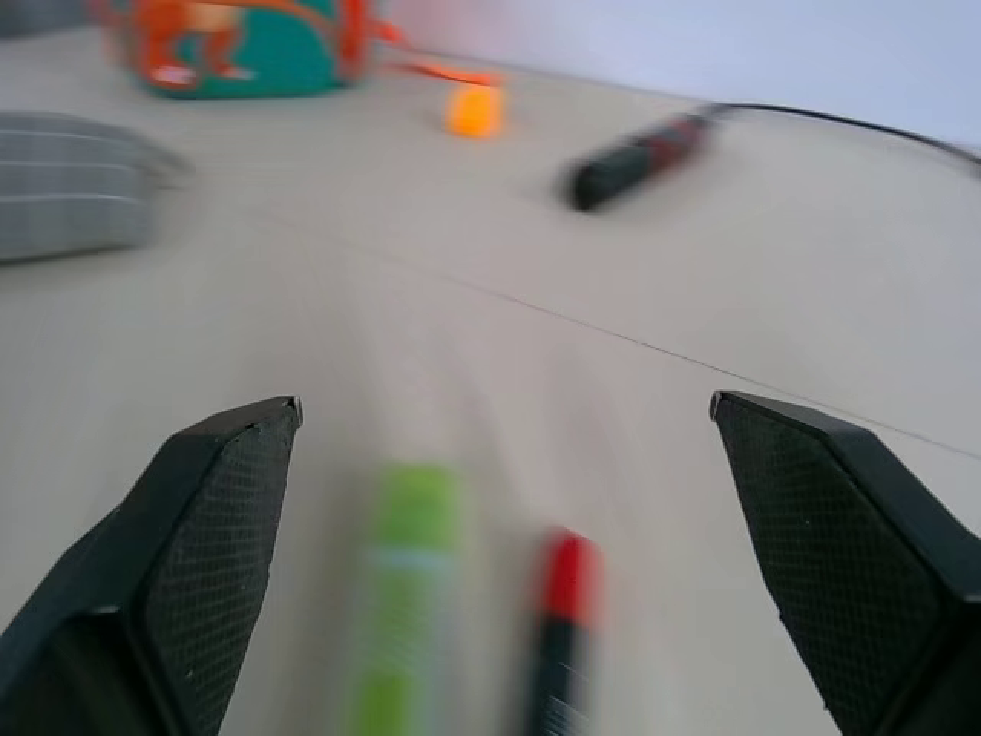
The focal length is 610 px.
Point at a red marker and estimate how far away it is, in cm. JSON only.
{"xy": [574, 555], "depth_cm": 20.2}
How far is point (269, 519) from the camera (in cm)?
8.6
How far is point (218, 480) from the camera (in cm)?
6.9
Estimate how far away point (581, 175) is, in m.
0.414
